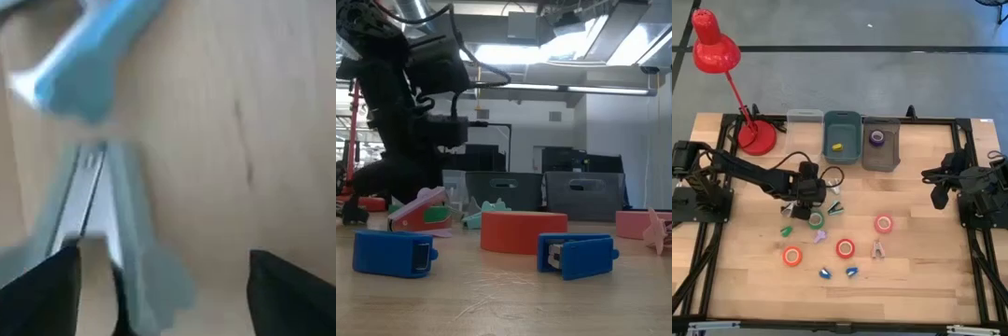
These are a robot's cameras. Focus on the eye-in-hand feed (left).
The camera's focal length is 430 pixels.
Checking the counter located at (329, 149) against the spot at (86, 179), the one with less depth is the counter located at (329, 149).
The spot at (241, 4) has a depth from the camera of 4.3in.
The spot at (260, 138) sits 4.3in from the camera.
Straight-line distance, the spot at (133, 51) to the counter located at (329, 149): 2.2in.
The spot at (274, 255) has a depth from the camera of 4.2in.
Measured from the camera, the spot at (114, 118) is 4.8in away.
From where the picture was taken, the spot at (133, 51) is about 4.7in away.
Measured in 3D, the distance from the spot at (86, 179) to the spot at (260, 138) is 2.0in.
